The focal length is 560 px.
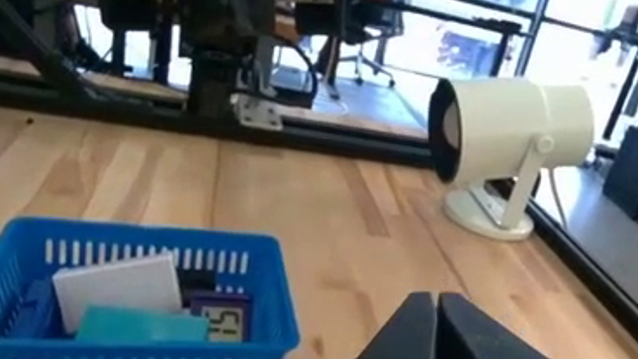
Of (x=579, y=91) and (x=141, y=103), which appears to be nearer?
(x=579, y=91)

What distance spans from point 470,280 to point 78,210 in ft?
1.08

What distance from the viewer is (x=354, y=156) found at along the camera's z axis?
28.32 inches

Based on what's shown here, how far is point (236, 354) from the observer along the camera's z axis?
0.27 meters

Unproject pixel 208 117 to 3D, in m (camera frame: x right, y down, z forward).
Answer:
(-0.123, -0.070, 0.681)

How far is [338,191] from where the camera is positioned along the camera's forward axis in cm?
61.1

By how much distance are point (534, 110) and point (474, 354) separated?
0.52m

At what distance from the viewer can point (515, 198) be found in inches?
22.20

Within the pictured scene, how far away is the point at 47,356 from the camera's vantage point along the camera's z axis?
0.838 ft

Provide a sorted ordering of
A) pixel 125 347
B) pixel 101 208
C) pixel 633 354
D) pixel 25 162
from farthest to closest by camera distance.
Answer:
pixel 25 162 > pixel 101 208 > pixel 633 354 > pixel 125 347

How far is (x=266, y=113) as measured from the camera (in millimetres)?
721

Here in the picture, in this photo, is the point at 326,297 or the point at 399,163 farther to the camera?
the point at 399,163

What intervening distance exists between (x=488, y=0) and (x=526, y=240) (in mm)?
3775

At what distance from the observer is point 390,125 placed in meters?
0.82

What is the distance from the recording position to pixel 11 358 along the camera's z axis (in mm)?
253

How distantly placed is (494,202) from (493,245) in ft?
0.20

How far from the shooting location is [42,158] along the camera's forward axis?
55.3 centimetres

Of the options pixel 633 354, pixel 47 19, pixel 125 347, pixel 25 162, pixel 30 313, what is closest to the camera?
pixel 125 347

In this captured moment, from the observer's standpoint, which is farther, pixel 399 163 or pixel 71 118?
pixel 399 163

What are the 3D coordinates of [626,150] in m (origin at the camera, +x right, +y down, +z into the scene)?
(1.833, -0.182, 3.177)

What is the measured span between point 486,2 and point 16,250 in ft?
13.46

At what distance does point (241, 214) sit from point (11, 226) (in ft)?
0.71

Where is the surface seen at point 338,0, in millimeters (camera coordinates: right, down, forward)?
(19, -148, 485)
